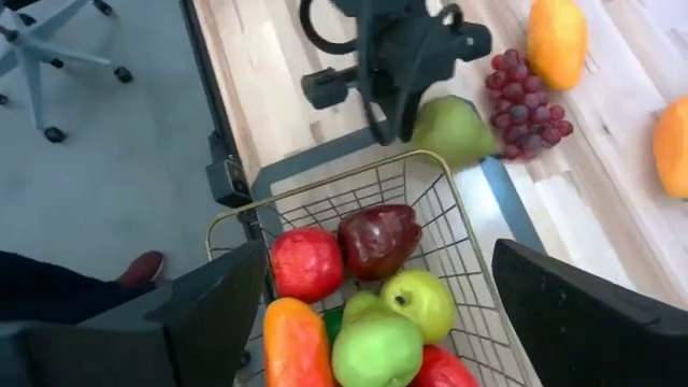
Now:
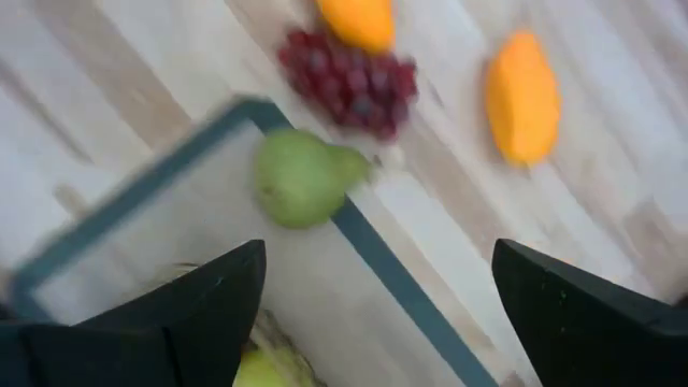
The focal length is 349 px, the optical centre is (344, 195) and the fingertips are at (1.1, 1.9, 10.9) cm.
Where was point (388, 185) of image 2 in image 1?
[546, 182]
